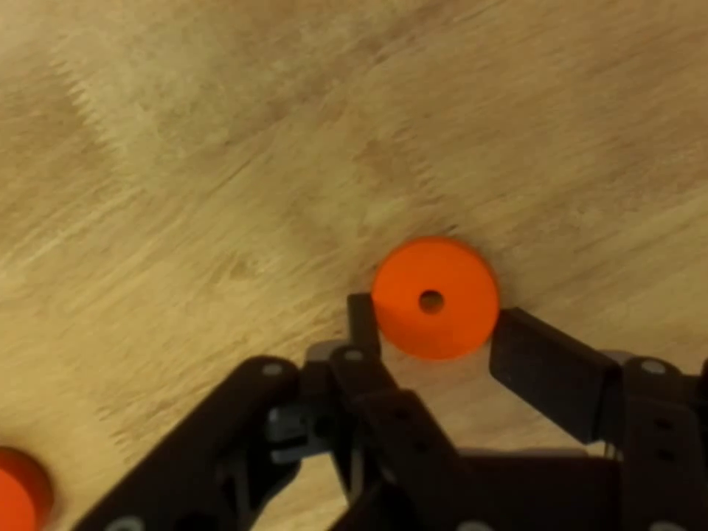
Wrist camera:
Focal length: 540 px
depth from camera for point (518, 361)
Approximately 14.9 centimetres.
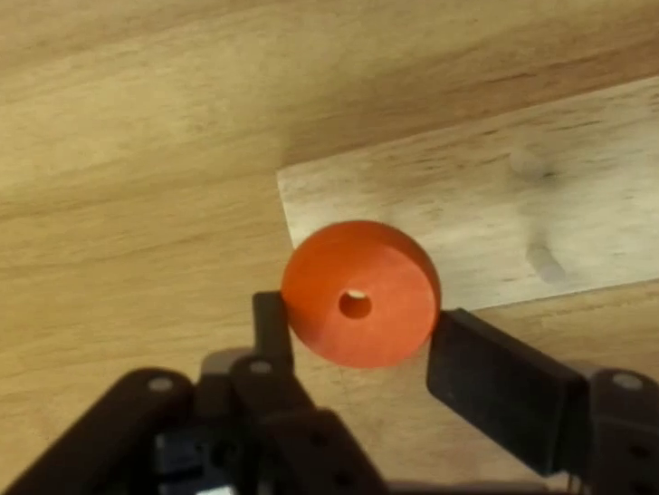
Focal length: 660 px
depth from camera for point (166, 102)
Approximately 21.0 centimetres.
